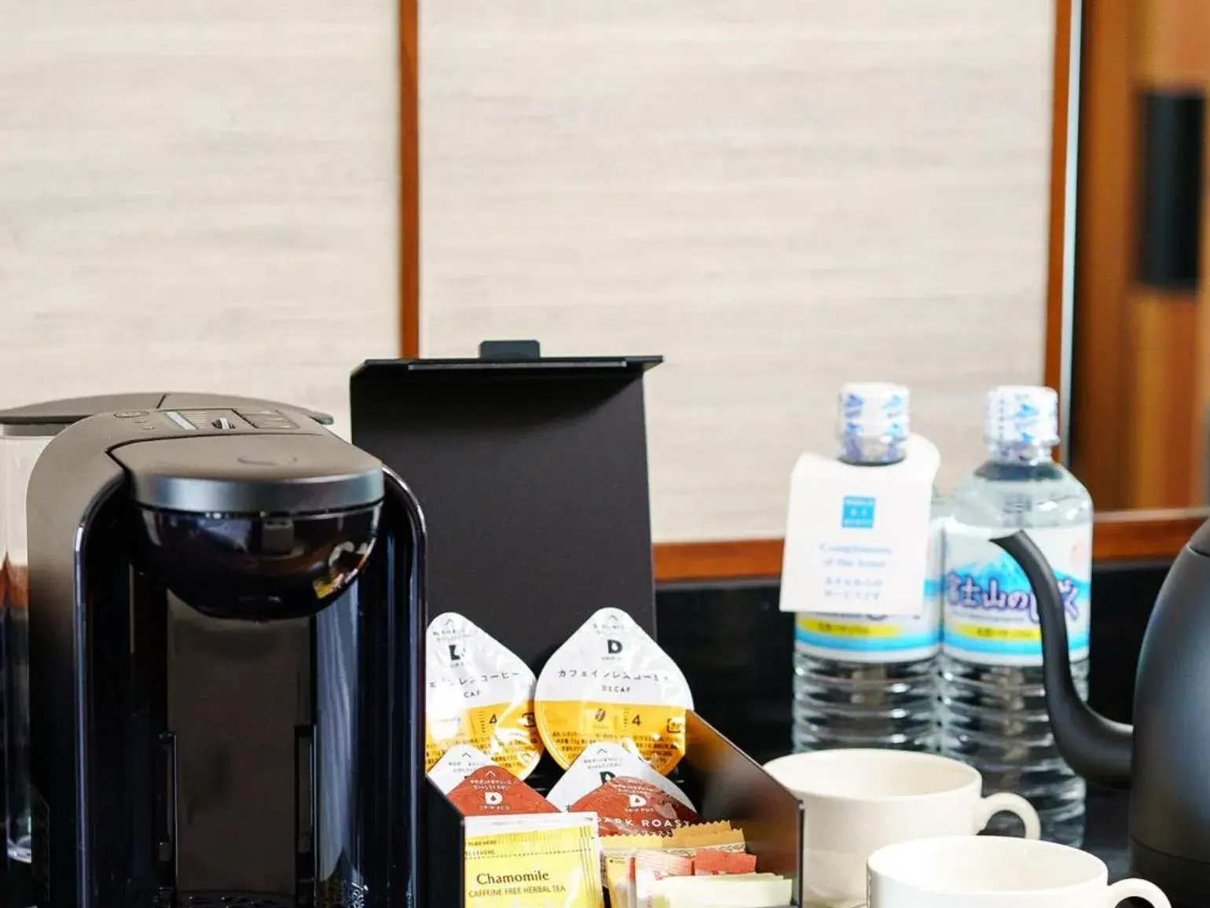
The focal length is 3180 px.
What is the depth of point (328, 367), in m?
1.525
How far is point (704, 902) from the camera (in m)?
1.210
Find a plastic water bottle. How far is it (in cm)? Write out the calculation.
Location: (1008, 606)
Opposite edges: (1017, 387), (1046, 831)
Size in pixels = √((1046 - 1017)² + (831 - 387)²) = 445 px
Real size ≈ 21.5 cm
Depth = focal length · real size / size in pixels = 3180 · 21.5 / 445 = 153.6 cm
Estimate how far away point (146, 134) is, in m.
1.483
